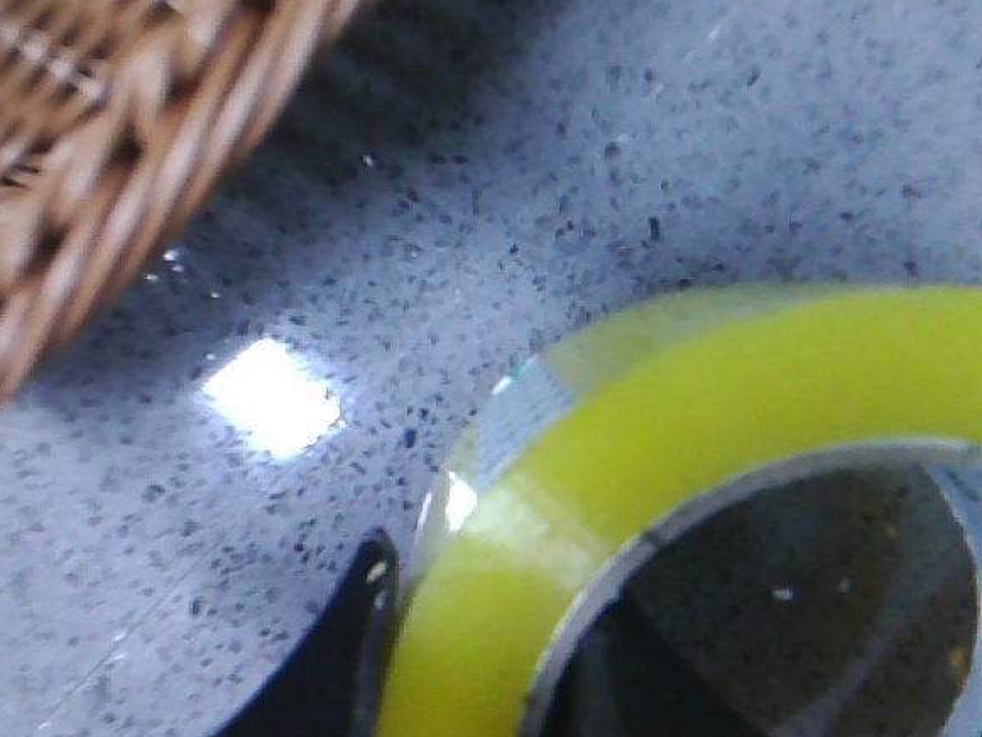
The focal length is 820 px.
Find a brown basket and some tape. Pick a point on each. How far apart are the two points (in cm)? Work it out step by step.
Brown basket: at (4, 109), depth: about 14.3 cm
Tape: at (695, 391), depth: about 8.2 cm
Gap in the image plane: about 11.1 cm
Depth gap = 14.3 - 8.2 = 6.1 cm
Total distance = sqrt(gap in the image plane^2 + depth gap^2) = sqrt(11.1^2 + 6.1^2) = 12.7 cm
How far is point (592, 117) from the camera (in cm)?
15.5
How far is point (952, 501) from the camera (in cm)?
14.5
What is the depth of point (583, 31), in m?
0.15
